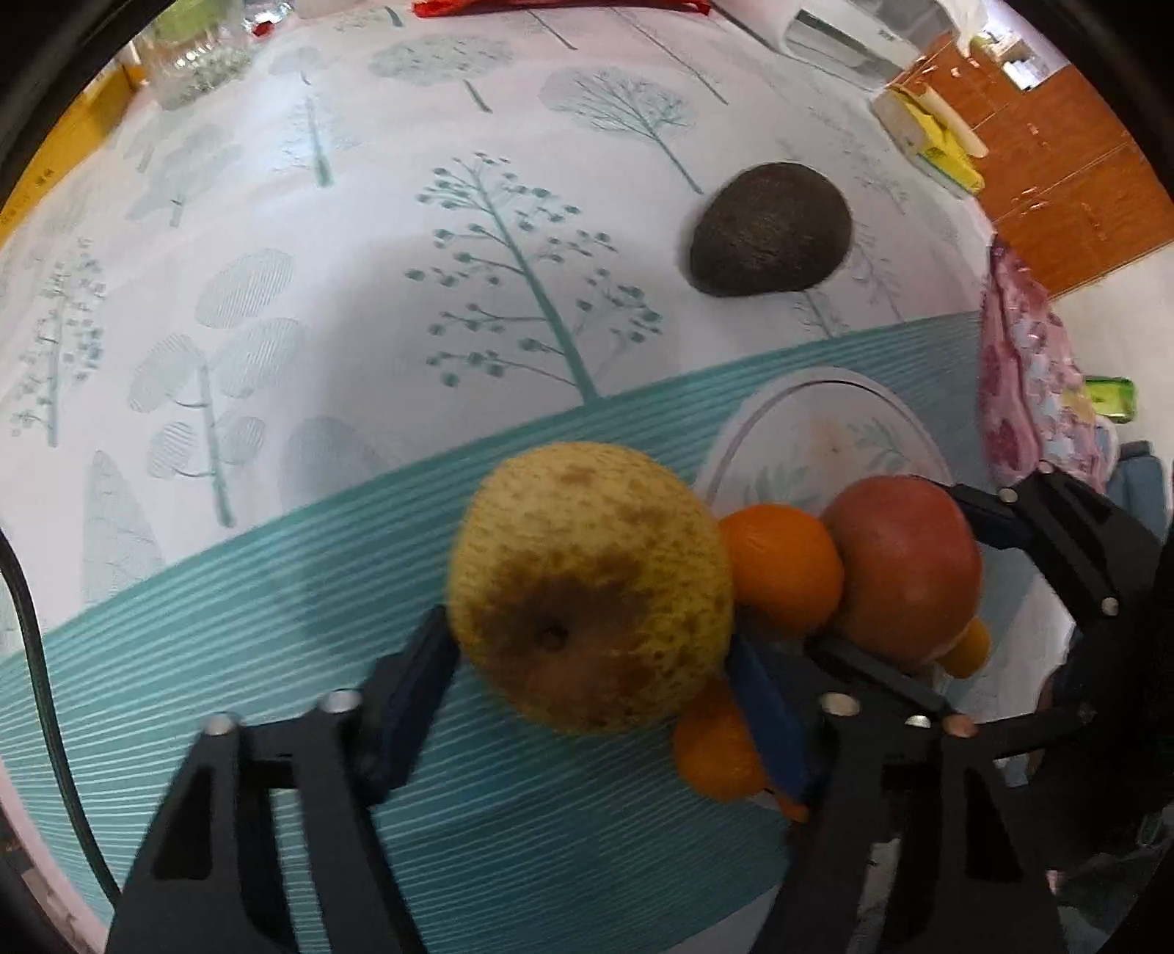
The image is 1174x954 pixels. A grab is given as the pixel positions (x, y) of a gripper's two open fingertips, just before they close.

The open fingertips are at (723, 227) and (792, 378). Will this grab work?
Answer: No

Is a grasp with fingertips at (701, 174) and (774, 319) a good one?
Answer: Yes

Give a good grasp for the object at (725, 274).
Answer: [[726, 180], [796, 309]]

